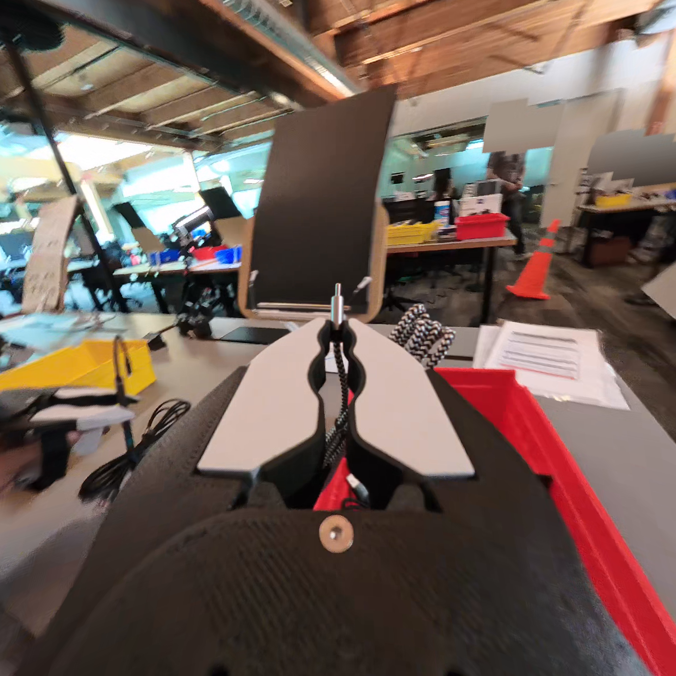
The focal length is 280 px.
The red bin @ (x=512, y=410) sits 0.36 metres from the camera.
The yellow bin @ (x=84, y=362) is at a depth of 0.71 metres.
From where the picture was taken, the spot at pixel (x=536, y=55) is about 4.87 metres away.
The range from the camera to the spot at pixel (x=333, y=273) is 0.54 metres.
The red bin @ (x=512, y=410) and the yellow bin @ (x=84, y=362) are 0.92 metres apart.
